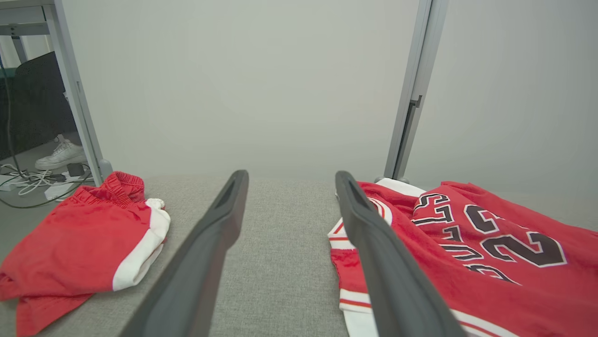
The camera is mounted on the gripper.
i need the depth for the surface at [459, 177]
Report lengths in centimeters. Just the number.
72.8

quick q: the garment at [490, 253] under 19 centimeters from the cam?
Nope

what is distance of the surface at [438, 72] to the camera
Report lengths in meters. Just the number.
0.614

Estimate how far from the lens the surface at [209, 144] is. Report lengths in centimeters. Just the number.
75.1

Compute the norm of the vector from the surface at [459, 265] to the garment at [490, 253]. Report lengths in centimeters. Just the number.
8.1

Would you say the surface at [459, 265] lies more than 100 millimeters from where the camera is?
Yep

